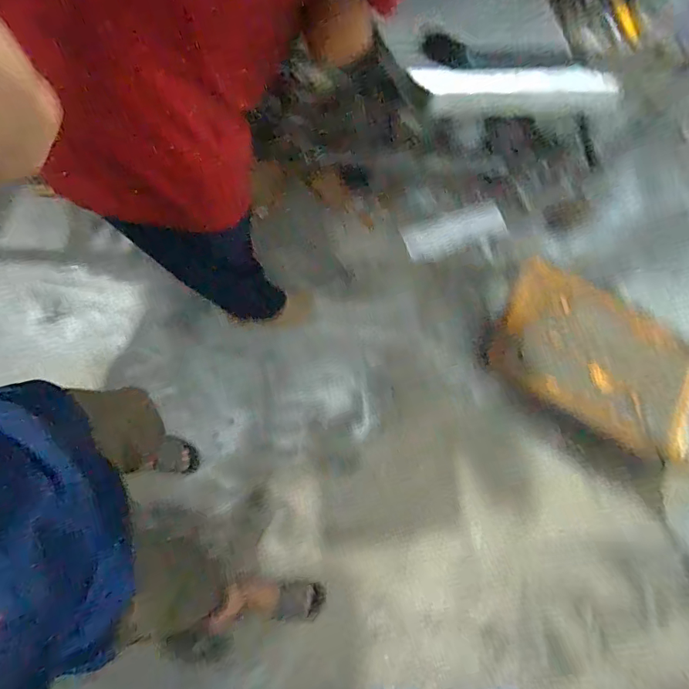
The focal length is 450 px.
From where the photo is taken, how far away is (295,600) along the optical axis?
4.246 ft

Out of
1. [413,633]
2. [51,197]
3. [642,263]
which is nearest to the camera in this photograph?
[413,633]

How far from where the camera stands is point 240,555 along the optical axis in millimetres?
1314

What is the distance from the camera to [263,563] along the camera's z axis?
1.319 metres

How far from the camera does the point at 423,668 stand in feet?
4.415

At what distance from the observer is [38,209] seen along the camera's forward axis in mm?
1411

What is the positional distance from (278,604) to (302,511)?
10.71 inches

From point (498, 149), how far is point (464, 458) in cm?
108.3

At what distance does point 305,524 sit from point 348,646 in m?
0.350

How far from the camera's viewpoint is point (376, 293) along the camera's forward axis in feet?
5.584

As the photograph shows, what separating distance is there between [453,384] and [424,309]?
29.5 centimetres

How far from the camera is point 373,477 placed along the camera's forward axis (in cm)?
146.3

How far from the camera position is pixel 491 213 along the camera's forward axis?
165.3cm

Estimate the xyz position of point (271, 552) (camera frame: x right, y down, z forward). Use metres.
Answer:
(-0.229, 0.640, 1.330)

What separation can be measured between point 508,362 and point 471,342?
0.467ft

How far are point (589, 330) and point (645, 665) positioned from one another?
1158mm

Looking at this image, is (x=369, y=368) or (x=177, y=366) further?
(x=369, y=368)

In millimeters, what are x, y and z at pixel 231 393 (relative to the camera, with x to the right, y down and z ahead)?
(-375, 166, 1438)

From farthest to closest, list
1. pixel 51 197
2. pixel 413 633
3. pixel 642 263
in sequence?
pixel 642 263 → pixel 51 197 → pixel 413 633

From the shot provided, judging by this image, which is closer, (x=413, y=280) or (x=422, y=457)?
(x=422, y=457)

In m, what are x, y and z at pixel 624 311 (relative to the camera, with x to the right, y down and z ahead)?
(0.894, -0.102, 1.500)

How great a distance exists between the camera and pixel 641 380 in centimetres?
145.8

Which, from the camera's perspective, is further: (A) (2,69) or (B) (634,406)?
(B) (634,406)
